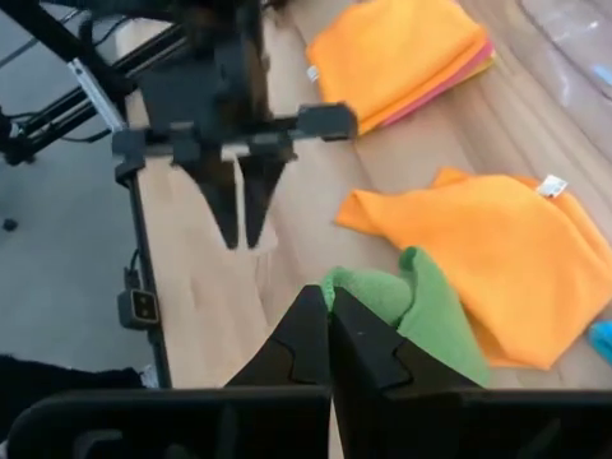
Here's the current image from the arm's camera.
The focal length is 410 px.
Quick one: depth of the surface at [509, 376] (cm)? No need to be exact.
Answer: 40 cm
Looking at this photo, is the surface at [436, 115] farther from the camera than the surface at [258, 91]?
Answer: yep
Determine the distance from the surface at [436, 115] to the surface at [22, 180]. In cm, please. No need to be exact.
Answer: 239 cm
Estimate how far from the lens the surface at [22, 180] is. In cm, please. No need to be exact.
Answer: 219 cm
Say the depth of the surface at [545, 200]. In cm, please. No need to be exact.
Answer: 43 cm
How far off is the surface at [130, 319] from whoever took this picture (cm)? No need to be exact.
Answer: 51 cm
